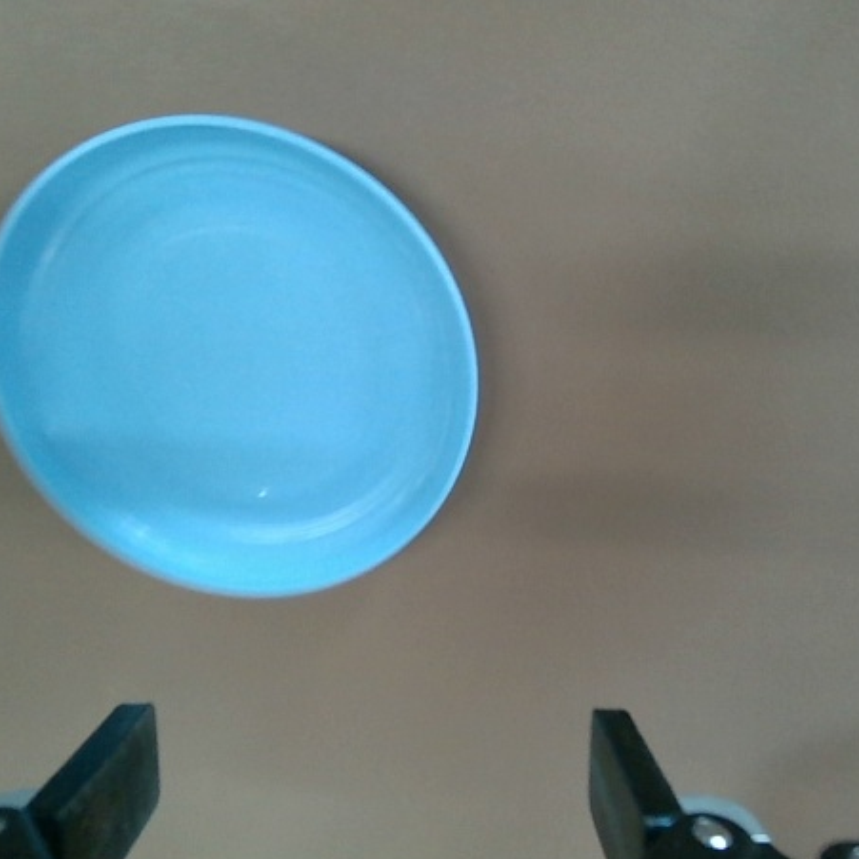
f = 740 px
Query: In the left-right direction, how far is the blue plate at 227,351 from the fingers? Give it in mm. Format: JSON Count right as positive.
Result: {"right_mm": -73}
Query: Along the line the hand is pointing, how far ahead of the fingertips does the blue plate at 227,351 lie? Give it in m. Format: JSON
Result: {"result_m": 0.158}
